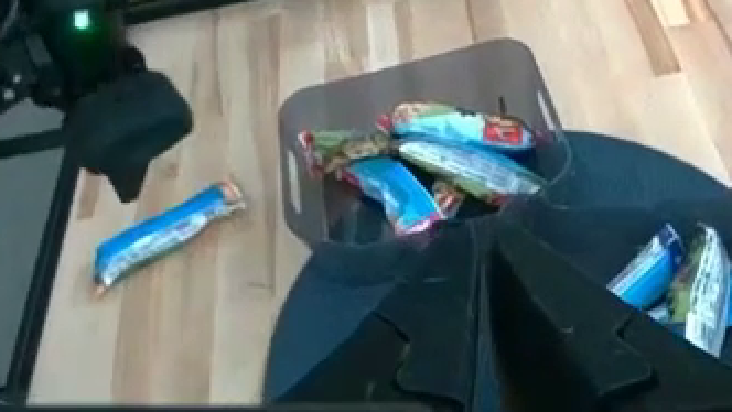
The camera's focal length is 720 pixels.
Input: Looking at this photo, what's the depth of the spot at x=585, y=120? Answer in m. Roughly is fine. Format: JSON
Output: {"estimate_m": 0.57}
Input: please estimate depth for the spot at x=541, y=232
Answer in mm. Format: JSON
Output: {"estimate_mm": 489}
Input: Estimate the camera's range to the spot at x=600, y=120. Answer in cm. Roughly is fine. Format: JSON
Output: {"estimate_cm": 57}
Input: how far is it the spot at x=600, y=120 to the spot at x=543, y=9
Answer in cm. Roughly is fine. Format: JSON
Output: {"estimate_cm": 14}
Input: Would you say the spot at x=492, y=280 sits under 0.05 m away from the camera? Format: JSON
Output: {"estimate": false}
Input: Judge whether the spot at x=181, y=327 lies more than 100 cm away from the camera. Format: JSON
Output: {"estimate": false}
